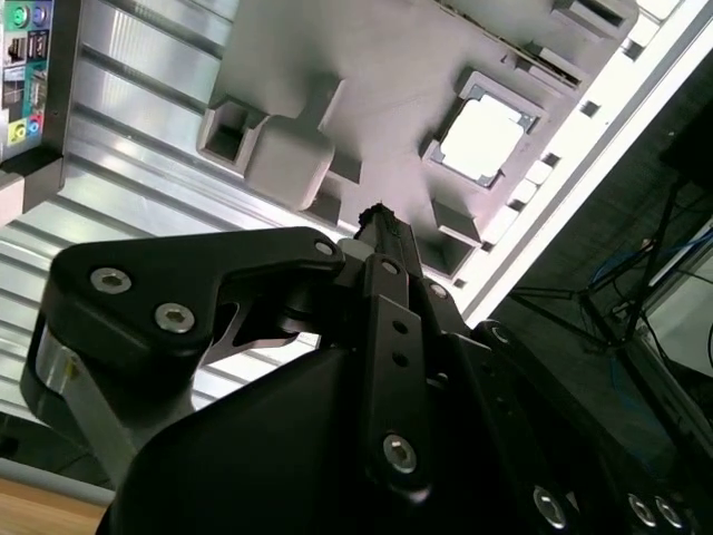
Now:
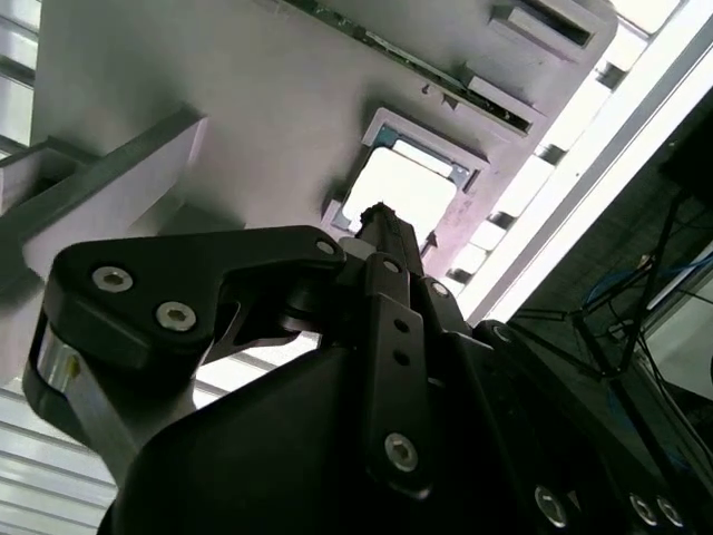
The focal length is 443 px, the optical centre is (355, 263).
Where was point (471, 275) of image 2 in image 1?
[524, 204]
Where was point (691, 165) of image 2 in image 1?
[689, 153]
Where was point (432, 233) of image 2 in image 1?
[501, 168]
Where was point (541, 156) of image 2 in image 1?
[581, 110]
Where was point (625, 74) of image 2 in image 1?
[643, 49]
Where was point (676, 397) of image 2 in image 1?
[678, 375]
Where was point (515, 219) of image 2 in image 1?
[559, 158]
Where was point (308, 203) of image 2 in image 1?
[410, 144]
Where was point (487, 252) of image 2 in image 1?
[537, 185]
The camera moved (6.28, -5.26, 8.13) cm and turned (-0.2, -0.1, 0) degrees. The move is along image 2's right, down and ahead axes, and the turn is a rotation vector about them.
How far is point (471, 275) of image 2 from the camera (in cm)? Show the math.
Match in image 1: (524, 204)
Lens distortion: small
With the camera's turn undone = (524, 204) rotated by (0.2, 0.1, 0) degrees = (525, 202)
Parallax in y = 202 - 275 = -73 px
Pixels from centre = 202 - 263 = -61 px
Depth = (focal length · move down - pixels from centre · move ahead) / parallax = (443 · (-5.26) - (-61) · 8.13) / (-73) = (-2330.18 - (-495.93)) / (-73) = -1834.25 / (-73) = 25.1 cm
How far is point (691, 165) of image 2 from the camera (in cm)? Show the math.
Match in image 1: (689, 153)
Lens distortion: small
With the camera's turn undone = (689, 153) rotated by (0.2, 0.1, 0) degrees = (691, 151)
Parallax in y = 151 - 165 = -14 px
Pixels from centre = 151 - 263 = -112 px
Depth = (focal length · move down - pixels from centre · move ahead) / parallax = (443 · (-5.26) - (-112) · 8.13) / (-14) = (-2330.18 - (-910.56)) / (-14) = -1419.62 / (-14) = 101.4 cm
